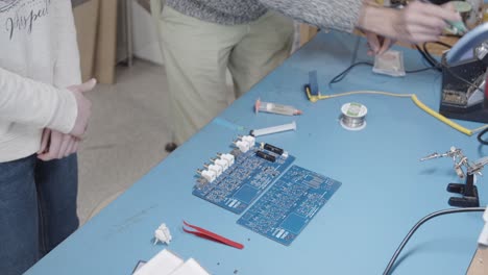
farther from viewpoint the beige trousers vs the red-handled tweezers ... The beige trousers
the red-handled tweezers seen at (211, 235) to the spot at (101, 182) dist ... 123 cm
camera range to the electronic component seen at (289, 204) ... 154 cm
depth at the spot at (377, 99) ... 185 cm
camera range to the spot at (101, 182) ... 264 cm
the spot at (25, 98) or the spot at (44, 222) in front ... The spot at (25, 98)
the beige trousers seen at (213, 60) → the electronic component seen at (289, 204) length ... 66 cm
